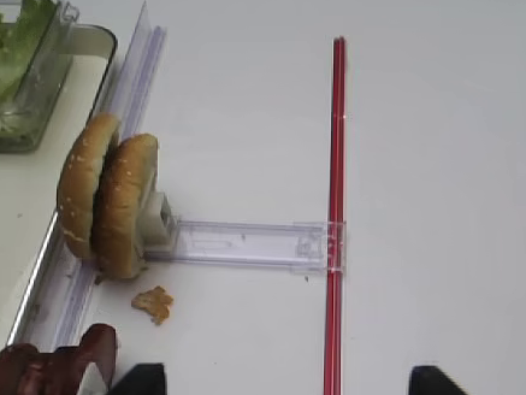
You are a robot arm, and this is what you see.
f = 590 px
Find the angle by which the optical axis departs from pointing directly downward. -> 39 deg
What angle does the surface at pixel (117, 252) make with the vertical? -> 11 deg
